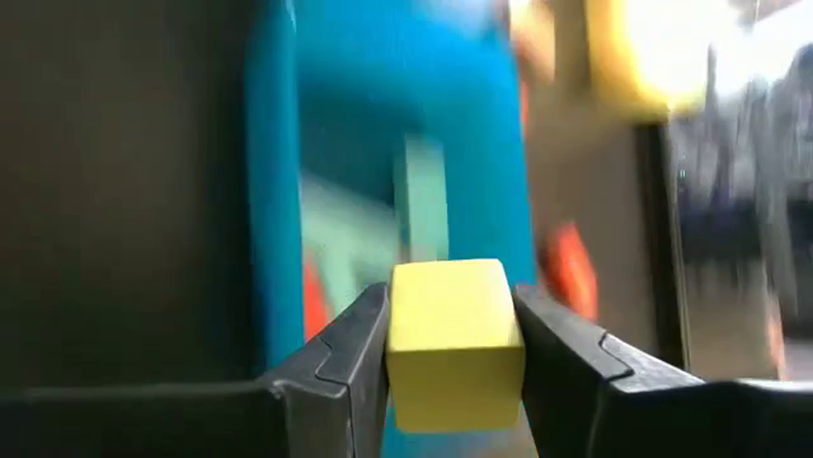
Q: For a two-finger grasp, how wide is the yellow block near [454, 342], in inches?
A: Approx. 1.1 in
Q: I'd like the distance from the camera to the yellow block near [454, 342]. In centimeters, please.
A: Approx. 8.3 cm
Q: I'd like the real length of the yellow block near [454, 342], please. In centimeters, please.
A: Approx. 4.0 cm
